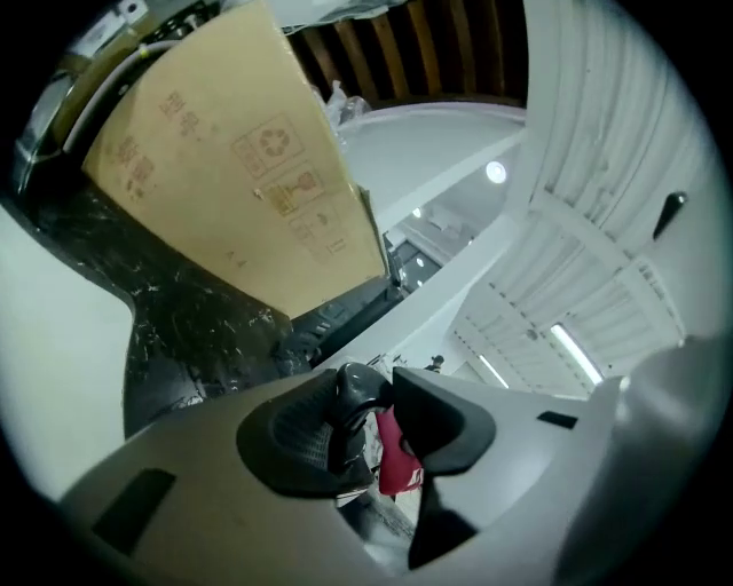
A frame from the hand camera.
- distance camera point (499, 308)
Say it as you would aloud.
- Two thousand six hundred seventy-eight millimetres
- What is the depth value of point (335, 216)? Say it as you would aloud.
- Two hundred fifty millimetres
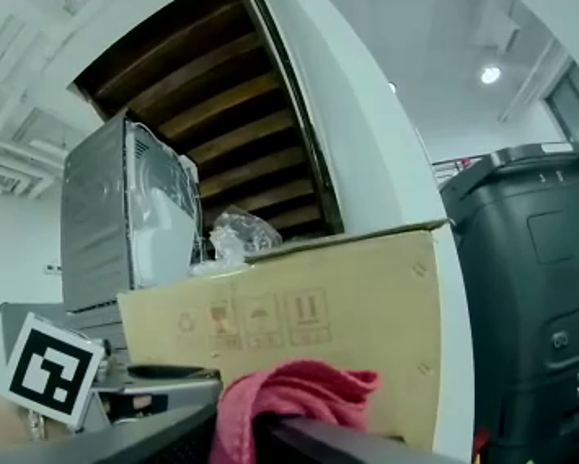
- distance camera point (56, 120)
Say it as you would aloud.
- One thousand four hundred seven millimetres
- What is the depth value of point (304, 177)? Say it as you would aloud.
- Two thousand seventy-six millimetres
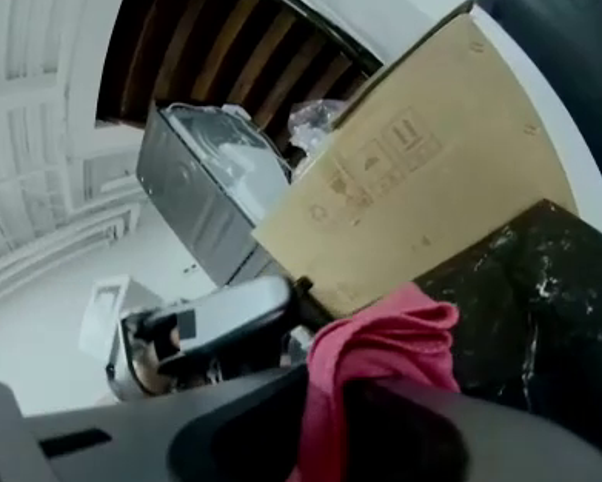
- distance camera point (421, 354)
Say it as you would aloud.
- Ninety-five millimetres
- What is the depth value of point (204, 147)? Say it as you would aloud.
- Nine hundred thirty-eight millimetres
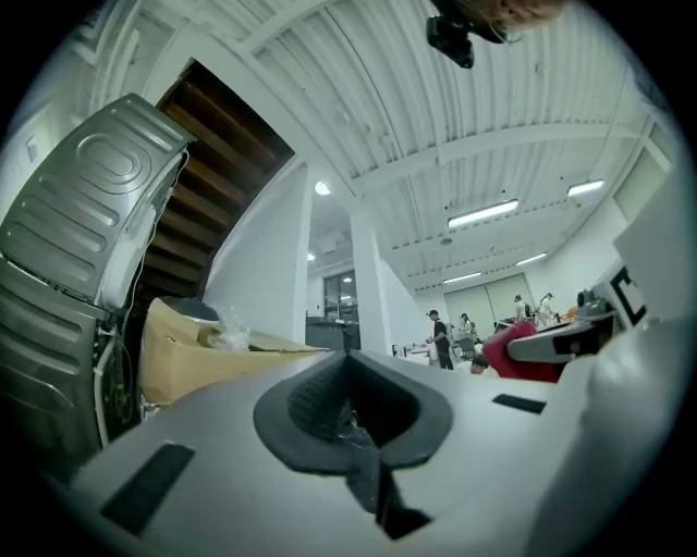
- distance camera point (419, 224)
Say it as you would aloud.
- Two thousand six hundred thirty-six millimetres
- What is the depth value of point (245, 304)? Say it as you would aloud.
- One thousand one hundred seventeen millimetres
